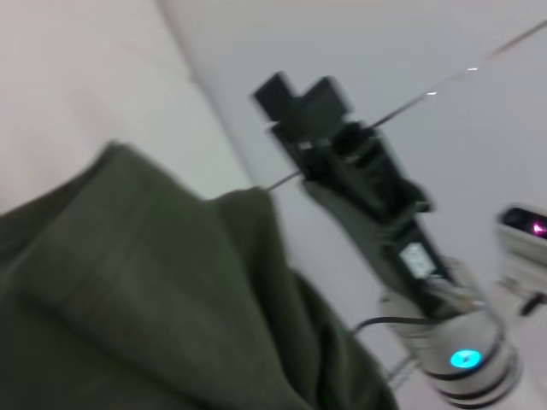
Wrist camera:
How far does the camera sit from the spot at pixel [495, 21] (inches)? Digits only.
24.1
How far does the camera sit from the spot at pixel [433, 66] (inches)? Digits only.
25.0
How far does the camera sit from the spot at pixel [71, 29] (inches)? Digits only.
18.7
How far does the camera sit from the spot at pixel [248, 73] (inches)? Digits only.
27.6
How far does the camera sit from the spot at pixel [514, 95] (inches)? Digits only.
24.0
How far does the camera sit from the spot at pixel [181, 122] (inches)? Digits only.
24.3
Give the depth of the spot at pixel [199, 180] relative to the camera. (Unit: inches) Digits only.
22.3
